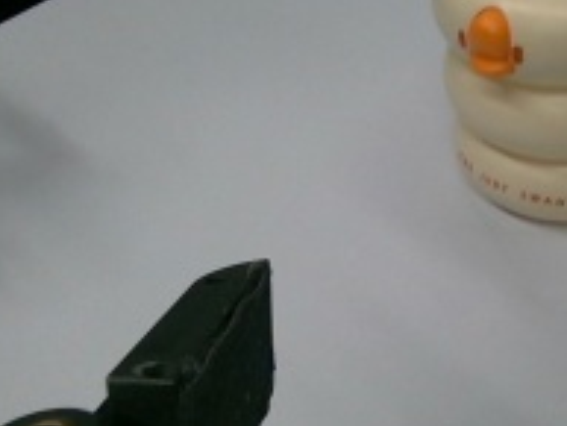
Relative to the camera, point x=168, y=16 is deeper than point x=424, y=77 by 15.8 centimeters.
In this image, point x=74, y=80 is behind point x=436, y=36 by roughly 9.7 centimeters.
Point x=27, y=71 sits 50.6 centimeters from the camera.
Measured from the camera, the closer of point x=377, y=342 and point x=207, y=362 is point x=207, y=362.
